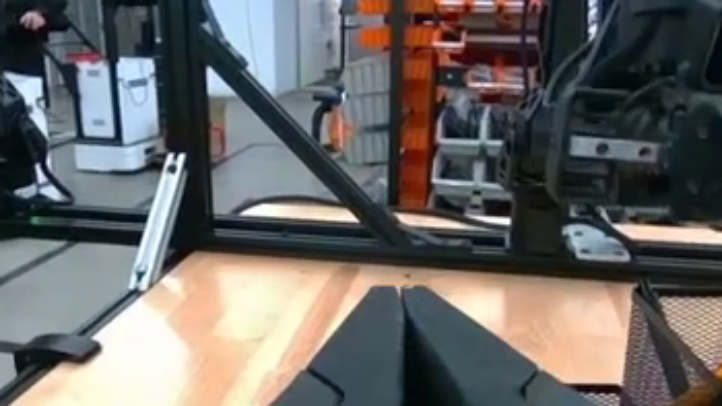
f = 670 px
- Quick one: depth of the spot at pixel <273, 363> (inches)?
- 19.2 inches.
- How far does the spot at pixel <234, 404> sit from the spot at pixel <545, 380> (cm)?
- 39.6 centimeters.
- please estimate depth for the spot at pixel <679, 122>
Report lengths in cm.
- 31.2 centimeters.
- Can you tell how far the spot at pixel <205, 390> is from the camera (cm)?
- 45.4 centimeters.
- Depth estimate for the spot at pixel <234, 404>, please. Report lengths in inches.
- 17.3 inches.
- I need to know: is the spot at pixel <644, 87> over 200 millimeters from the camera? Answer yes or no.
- Yes.
